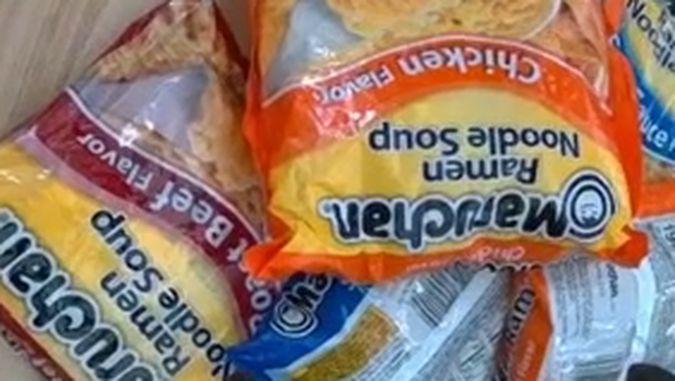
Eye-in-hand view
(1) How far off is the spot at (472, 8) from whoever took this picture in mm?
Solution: 256
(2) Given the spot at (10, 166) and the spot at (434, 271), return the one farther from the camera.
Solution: spot at (434, 271)
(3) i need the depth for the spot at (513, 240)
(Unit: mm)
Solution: 250
